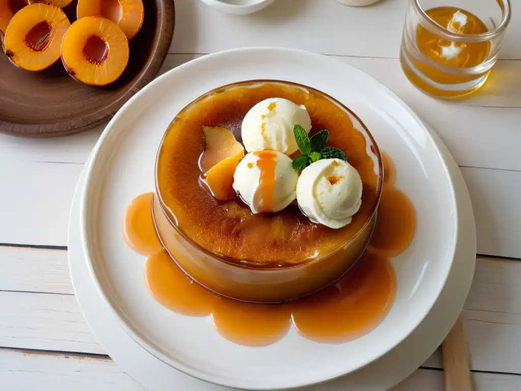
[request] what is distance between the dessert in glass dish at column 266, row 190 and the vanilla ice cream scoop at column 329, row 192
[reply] 4.2 cm
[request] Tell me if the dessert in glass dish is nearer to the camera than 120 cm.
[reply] yes
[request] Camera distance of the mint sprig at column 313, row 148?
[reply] 50.2 cm
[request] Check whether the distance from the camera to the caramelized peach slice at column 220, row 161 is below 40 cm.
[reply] no
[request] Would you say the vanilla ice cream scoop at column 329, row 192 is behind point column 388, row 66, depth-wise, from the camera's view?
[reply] no
